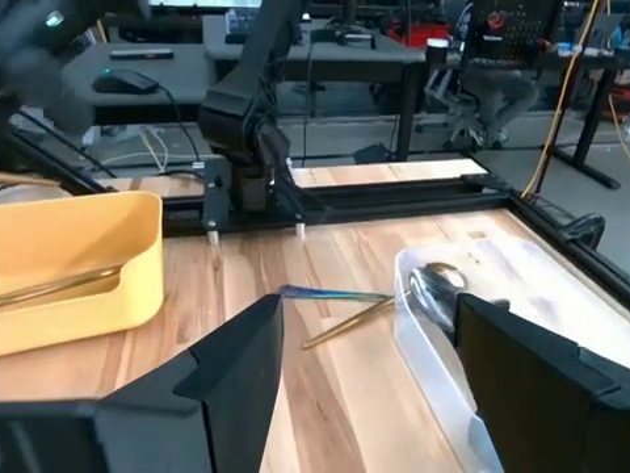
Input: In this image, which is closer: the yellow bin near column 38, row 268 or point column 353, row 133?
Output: the yellow bin near column 38, row 268
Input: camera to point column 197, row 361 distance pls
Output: about 6.9 cm
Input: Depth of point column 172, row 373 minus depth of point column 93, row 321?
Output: about -29.9 cm
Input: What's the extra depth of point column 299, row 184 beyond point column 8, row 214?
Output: about 23.4 cm
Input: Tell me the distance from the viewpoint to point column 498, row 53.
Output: about 200.8 cm
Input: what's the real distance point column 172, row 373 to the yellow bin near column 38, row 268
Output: about 45.3 cm
